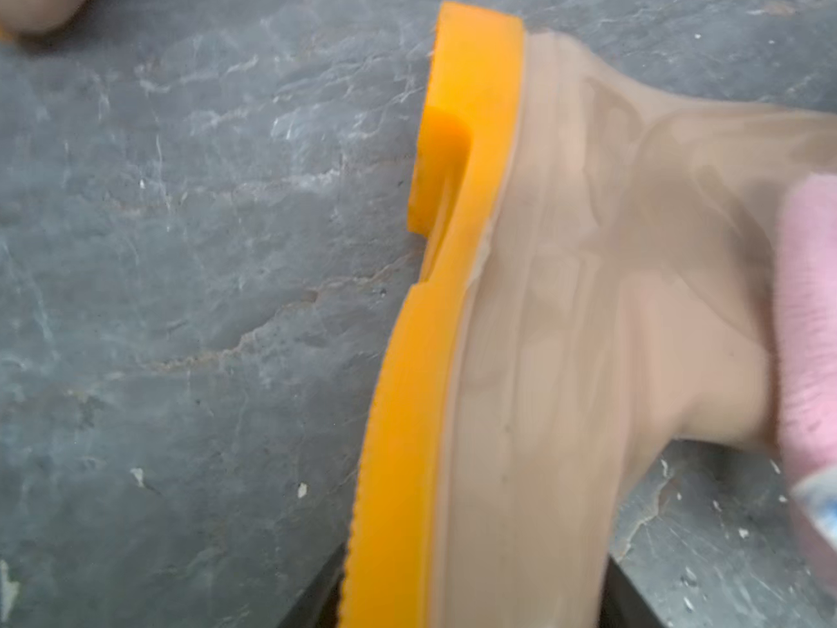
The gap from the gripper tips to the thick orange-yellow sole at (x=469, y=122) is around 98 mm.
